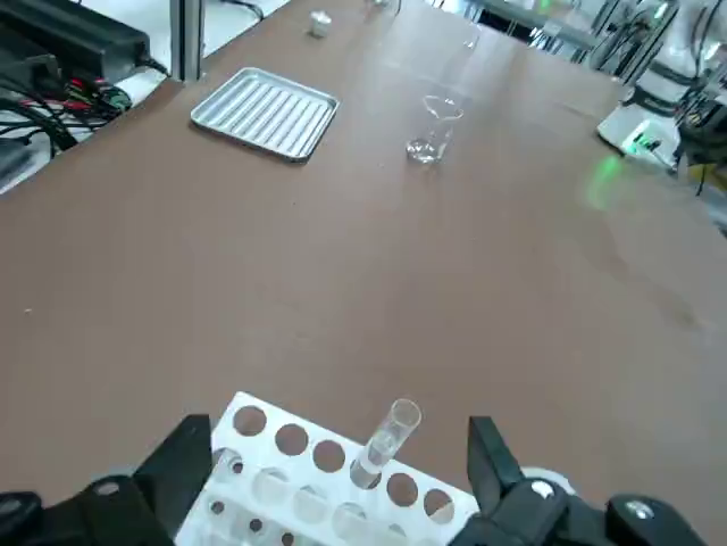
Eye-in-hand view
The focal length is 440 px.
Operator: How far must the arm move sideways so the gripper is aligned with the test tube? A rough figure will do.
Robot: 28 mm right, roughly.
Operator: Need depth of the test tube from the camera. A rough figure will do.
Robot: The test tube sits about 256 mm away.
